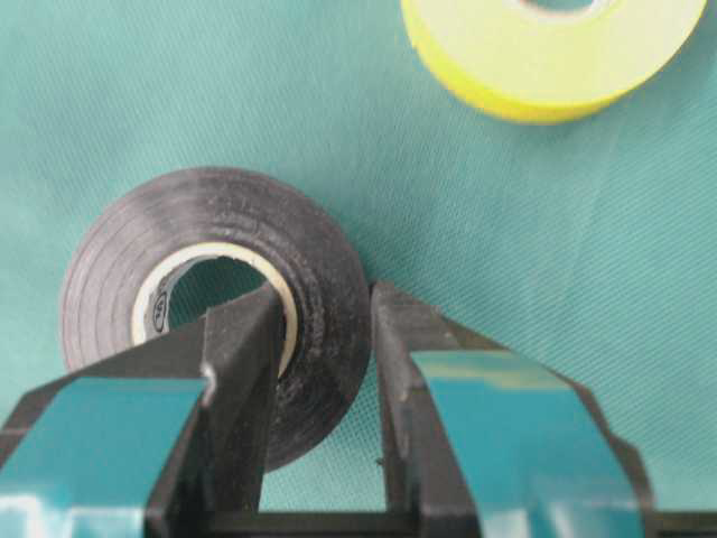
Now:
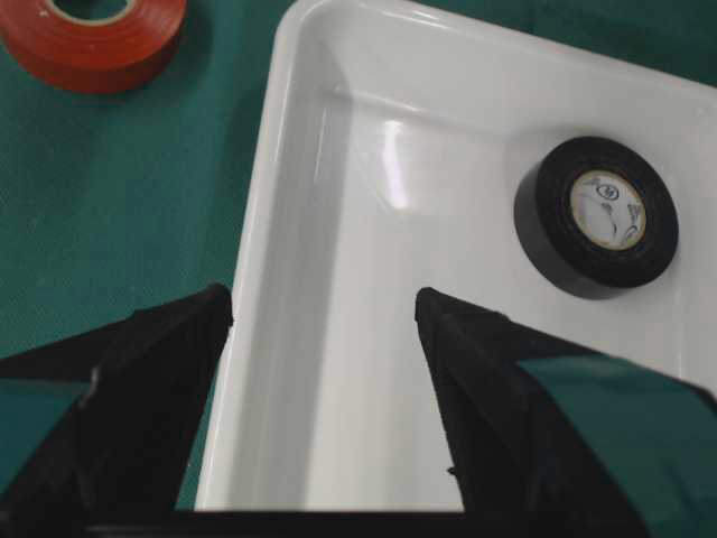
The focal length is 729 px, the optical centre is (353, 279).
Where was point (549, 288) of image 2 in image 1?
out of view
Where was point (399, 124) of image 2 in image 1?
out of view
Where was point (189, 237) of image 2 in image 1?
out of view
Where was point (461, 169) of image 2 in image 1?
out of view
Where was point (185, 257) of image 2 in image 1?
out of view
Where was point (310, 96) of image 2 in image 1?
out of view
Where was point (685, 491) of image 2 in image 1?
on the gripper
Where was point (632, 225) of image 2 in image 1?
out of view
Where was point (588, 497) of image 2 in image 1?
on the gripper
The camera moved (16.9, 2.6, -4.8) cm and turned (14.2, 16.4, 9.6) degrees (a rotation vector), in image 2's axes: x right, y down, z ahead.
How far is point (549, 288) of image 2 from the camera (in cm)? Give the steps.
Same point in image 1: out of view, so can't triangulate
Depth by eye: about 31.6 cm
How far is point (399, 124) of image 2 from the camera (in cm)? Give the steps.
Same point in image 1: out of view, so can't triangulate
Depth by eye: about 32.2 cm
